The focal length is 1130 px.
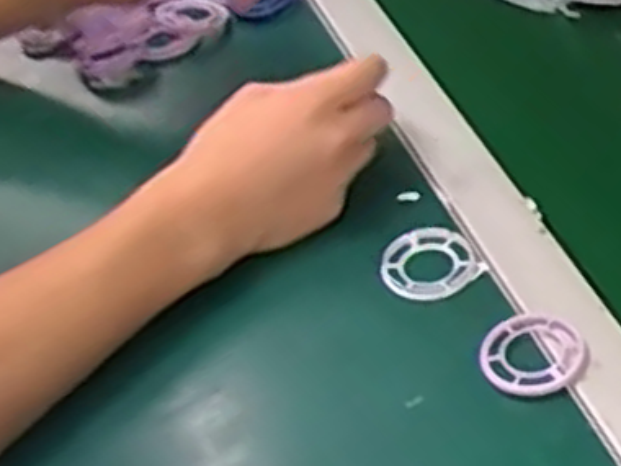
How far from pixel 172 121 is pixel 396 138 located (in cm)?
20.0

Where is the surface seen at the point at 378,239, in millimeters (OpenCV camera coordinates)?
(39, 4, 642)

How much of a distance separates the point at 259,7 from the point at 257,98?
22.5 cm

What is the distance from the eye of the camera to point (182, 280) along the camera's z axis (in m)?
0.607

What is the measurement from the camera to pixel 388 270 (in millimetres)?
620

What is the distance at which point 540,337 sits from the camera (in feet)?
1.860

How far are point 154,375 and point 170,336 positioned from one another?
27mm

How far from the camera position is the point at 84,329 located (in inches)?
22.66

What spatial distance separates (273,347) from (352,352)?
0.042 metres

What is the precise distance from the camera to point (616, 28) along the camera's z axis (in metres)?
0.760

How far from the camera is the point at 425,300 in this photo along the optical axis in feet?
1.993

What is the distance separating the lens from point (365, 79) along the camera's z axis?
2.121ft

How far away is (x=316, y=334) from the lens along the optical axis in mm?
595

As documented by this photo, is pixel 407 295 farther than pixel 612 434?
Yes

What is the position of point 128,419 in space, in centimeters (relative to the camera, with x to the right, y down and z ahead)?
(-9.1, 9.4, 57.6)

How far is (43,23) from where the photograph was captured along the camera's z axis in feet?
2.537

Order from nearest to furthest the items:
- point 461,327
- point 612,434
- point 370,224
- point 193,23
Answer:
point 612,434 < point 461,327 < point 370,224 < point 193,23

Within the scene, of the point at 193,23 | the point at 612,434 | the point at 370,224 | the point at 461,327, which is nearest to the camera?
the point at 612,434

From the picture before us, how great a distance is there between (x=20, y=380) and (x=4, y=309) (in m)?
0.035

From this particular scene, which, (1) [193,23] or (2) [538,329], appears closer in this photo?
(2) [538,329]

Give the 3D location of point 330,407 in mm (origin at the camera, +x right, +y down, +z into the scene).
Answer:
(10, 86, 554)

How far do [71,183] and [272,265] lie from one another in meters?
0.190
